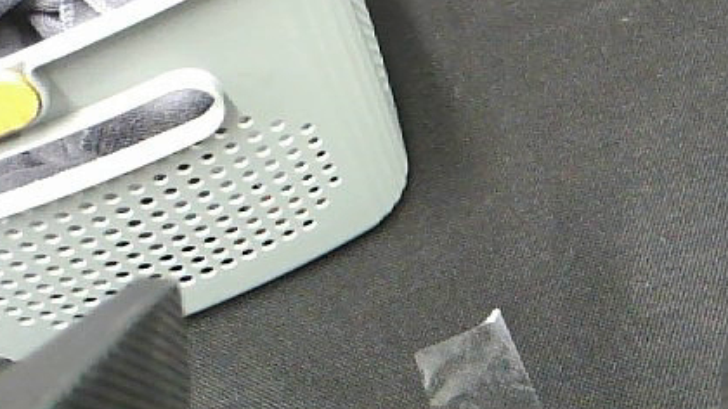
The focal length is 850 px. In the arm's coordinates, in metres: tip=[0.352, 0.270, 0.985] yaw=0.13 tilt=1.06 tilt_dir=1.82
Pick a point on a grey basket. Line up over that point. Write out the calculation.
Grey basket: at (278, 134)
Spot straight below the gripper: below the picture
Offset right in the picture: about -0.103 m
Offset up in the picture: about 0.168 m
Picture right, in the arm's axes = (cos(yaw), sin(yaw)) = (cos(0.13), sin(0.13)) = (0.992, 0.130)
Picture up, in the arm's axes = (-sin(yaw), cos(yaw)) = (-0.130, 0.992)
Move = offset right * picture right + offset up * picture up = -0.103 * (0.992, 0.130) + 0.168 * (-0.130, 0.992) = (-0.124, 0.153) m
Goal = tip + move = (0.352, 0.270) + (-0.124, 0.153) = (0.228, 0.423) m
Distance to move = sqrt((-0.124)^2 + 0.153^2) = 0.197 m
Already lined up (within 0.02 m)? 0.197 >= 0.02, so no
